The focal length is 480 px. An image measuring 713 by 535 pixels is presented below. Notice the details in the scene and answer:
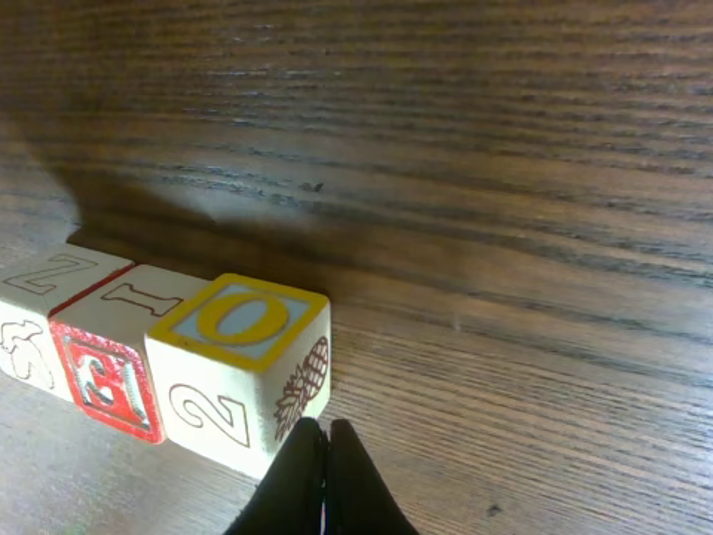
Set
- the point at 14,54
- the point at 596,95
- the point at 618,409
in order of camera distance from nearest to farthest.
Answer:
the point at 596,95
the point at 618,409
the point at 14,54

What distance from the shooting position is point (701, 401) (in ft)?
0.30

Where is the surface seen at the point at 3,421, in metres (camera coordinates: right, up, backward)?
(-0.173, -0.075, -0.222)

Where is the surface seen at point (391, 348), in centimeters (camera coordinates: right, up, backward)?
(0.8, -1.9, -11.2)

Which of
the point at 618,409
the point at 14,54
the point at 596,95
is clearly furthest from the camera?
the point at 14,54

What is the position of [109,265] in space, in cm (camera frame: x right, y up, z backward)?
(-6.8, 0.1, -12.8)

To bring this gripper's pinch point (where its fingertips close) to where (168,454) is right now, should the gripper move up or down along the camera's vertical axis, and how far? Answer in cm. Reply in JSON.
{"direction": "down", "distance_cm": 3.4}

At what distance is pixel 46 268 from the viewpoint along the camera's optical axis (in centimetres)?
12.4

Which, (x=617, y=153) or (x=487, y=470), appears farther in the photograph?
(x=487, y=470)

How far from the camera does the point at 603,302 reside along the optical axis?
0.292 ft

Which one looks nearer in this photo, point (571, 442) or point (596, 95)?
point (596, 95)

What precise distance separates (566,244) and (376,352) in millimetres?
48

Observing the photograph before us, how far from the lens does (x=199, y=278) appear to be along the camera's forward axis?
123 mm

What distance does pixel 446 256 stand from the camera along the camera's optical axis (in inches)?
3.80

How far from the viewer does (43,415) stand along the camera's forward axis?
0.661 feet

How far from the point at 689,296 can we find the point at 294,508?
72 mm

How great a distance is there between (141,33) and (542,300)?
100 millimetres

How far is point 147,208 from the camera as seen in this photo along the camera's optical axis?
4.81 inches

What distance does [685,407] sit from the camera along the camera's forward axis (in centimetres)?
9.2

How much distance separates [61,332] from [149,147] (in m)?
0.05

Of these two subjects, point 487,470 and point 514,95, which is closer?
point 514,95

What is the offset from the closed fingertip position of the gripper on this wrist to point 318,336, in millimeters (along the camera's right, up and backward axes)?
(-1, 19, -12)

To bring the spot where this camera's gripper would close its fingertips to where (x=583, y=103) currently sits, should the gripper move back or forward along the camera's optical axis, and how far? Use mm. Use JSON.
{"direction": "back", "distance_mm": 18}

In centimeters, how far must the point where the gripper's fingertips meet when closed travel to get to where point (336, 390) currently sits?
3.0

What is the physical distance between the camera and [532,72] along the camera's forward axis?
77 mm

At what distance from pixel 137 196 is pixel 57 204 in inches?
1.36

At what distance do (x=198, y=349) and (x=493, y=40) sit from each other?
0.07m
